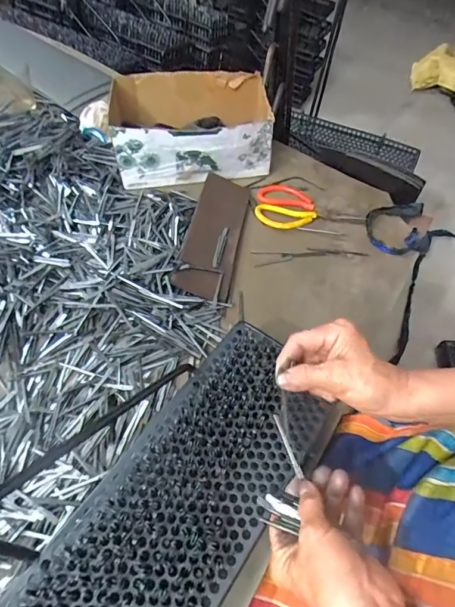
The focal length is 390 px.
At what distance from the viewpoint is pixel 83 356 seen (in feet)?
1.70

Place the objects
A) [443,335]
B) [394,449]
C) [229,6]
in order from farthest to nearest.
1. [229,6]
2. [443,335]
3. [394,449]

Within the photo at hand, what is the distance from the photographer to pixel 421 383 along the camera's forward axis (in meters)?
0.33

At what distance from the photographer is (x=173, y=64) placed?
4.114ft

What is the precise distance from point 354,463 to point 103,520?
275 mm

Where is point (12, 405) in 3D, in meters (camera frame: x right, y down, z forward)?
(-0.259, 0.122, 0.472)

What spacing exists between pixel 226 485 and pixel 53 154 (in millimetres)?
677

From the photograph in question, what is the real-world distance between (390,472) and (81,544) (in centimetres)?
31.3

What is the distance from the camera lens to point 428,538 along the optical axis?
1.026 ft

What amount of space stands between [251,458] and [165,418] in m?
0.10

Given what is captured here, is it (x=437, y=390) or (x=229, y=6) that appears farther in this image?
(x=229, y=6)

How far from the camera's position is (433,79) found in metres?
1.92

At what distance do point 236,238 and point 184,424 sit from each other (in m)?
0.35

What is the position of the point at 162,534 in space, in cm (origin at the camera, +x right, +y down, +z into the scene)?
(-5.7, 20.3, 34.5)

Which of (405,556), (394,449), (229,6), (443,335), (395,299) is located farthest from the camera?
(229,6)

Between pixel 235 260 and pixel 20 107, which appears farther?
pixel 20 107

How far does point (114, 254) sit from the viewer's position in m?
0.60

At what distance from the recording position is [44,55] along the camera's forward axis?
997mm

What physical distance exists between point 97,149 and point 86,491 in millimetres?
614

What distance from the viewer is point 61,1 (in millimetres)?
1220

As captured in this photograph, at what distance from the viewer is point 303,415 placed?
411 millimetres

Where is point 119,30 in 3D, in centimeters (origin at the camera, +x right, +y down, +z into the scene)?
(-32.6, -82.3, 118.1)
